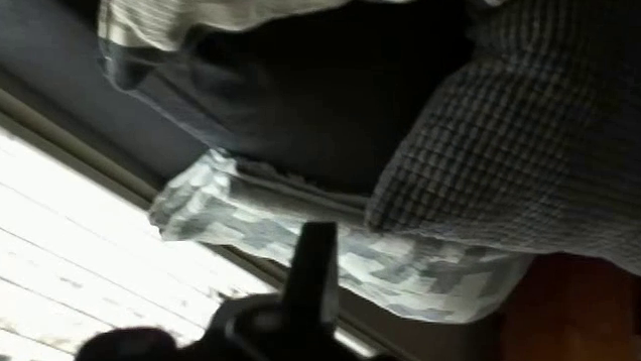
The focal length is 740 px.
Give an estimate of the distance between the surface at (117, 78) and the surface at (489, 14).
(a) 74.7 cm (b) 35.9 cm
b
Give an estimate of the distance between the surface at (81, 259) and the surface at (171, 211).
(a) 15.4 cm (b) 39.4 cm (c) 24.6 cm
a
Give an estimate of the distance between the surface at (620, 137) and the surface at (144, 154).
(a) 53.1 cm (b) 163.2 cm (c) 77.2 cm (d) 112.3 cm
a
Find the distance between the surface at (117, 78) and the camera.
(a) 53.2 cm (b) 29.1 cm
a
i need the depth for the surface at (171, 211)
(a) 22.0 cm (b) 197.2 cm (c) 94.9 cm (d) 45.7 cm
c
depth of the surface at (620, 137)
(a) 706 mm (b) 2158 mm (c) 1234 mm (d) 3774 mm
a
